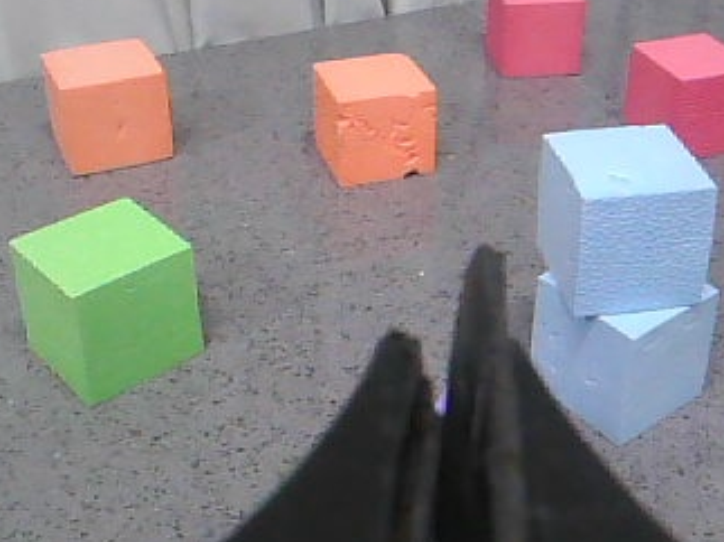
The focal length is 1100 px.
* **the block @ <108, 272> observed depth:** 489 millimetres
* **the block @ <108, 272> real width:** 87 millimetres
